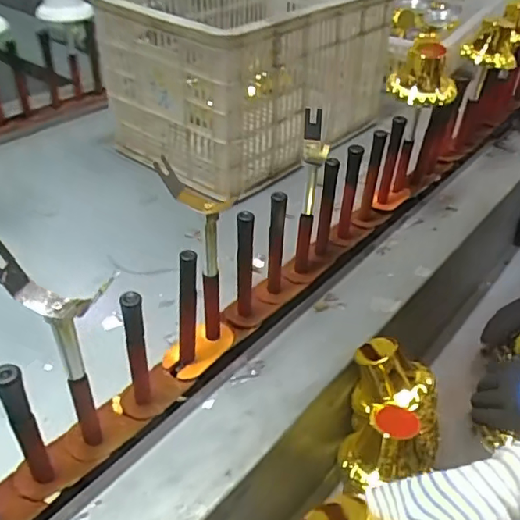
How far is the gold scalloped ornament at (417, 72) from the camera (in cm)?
71.5
